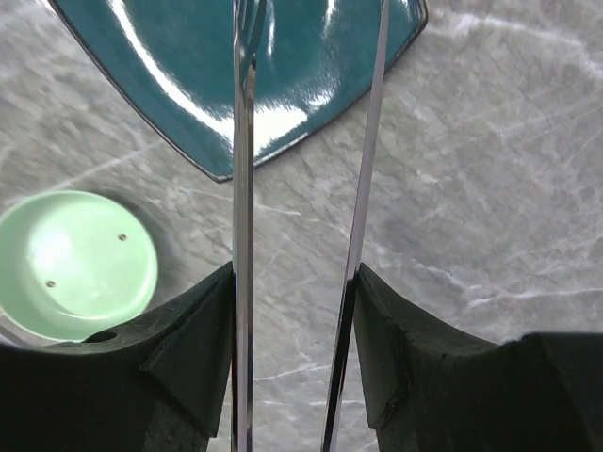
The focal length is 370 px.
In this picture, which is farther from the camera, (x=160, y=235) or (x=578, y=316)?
(x=578, y=316)

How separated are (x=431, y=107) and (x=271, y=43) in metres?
0.116

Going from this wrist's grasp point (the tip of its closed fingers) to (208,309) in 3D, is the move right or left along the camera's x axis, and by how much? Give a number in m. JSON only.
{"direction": "left", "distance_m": 0.022}

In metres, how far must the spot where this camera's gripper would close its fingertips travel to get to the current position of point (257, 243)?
0.149

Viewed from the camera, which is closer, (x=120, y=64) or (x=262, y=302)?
(x=120, y=64)

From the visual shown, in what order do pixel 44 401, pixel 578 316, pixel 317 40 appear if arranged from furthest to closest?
pixel 578 316
pixel 317 40
pixel 44 401

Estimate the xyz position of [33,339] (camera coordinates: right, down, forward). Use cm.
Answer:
(-24.6, 10.3, 32.7)

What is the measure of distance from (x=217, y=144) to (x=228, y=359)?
0.527 feet

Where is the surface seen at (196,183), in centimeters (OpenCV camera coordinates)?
(-8.3, -3.0, 27.5)

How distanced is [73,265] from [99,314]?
0.043 m

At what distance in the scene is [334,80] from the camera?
0.766ft

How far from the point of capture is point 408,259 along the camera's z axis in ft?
0.985

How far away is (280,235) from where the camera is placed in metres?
0.291

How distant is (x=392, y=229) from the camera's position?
0.290 metres

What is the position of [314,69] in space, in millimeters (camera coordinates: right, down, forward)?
(4, -97, 232)

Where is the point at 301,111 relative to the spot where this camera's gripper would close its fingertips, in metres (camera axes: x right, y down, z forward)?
(0.001, -0.091, 0.091)

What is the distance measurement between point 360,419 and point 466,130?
0.948ft

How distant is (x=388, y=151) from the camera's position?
26.7 cm

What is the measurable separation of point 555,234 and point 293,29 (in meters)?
0.252

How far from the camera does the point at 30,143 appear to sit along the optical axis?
0.865 ft

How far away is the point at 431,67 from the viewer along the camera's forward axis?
24.7cm

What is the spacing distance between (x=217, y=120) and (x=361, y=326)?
179 millimetres

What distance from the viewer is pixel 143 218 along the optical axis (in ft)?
0.937

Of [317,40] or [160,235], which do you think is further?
[160,235]

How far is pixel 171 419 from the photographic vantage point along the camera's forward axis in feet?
0.251

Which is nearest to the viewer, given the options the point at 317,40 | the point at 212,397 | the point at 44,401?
the point at 44,401

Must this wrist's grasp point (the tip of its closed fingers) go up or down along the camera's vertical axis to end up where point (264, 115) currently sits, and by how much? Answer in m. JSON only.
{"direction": "up", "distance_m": 0.089}
